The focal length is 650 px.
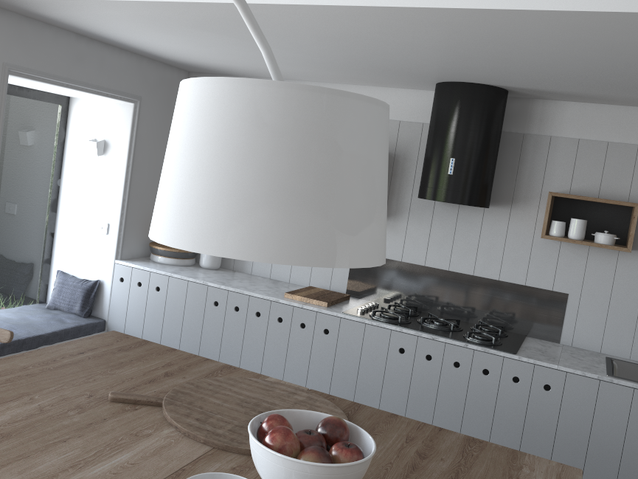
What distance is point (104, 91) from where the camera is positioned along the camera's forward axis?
4024mm

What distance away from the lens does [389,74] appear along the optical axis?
3710mm

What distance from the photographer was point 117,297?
14.6 ft

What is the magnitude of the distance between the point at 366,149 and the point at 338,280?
3.35 m

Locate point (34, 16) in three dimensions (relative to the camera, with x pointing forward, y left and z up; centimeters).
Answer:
(336, 152, 119)

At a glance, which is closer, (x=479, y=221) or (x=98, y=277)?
(x=479, y=221)

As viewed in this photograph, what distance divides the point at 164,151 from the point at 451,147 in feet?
7.06

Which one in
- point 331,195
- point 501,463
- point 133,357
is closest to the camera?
point 331,195

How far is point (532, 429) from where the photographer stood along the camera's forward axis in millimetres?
3431

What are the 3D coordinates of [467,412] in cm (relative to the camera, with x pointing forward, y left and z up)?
(355, -80, -92)

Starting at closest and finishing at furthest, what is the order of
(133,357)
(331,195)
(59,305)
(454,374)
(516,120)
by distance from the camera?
(331,195)
(133,357)
(454,374)
(516,120)
(59,305)

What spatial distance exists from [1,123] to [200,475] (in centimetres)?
255

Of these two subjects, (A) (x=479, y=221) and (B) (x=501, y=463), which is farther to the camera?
(A) (x=479, y=221)

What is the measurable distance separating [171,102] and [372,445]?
3.63 m

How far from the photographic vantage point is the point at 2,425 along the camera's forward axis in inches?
68.8

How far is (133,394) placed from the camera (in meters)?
2.06

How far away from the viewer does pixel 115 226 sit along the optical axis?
444 centimetres

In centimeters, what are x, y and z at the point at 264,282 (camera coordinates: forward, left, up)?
(445, 37, -29)

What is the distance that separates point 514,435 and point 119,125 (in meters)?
3.13

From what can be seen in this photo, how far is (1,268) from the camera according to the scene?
14.1ft

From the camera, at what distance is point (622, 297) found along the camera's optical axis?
3765mm

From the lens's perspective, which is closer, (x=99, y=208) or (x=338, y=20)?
(x=338, y=20)

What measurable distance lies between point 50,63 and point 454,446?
117 inches
